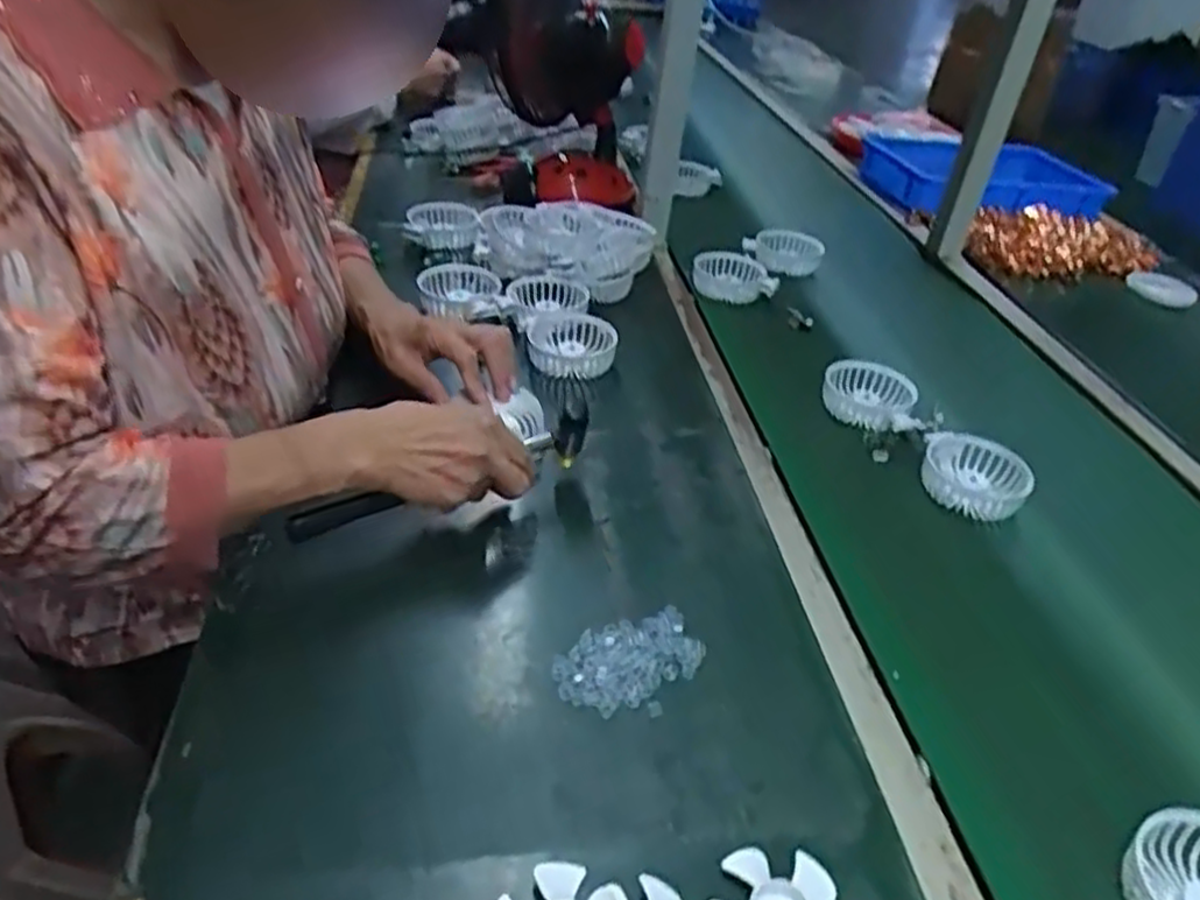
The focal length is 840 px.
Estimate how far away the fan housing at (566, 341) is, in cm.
86.9
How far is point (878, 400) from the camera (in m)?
0.834
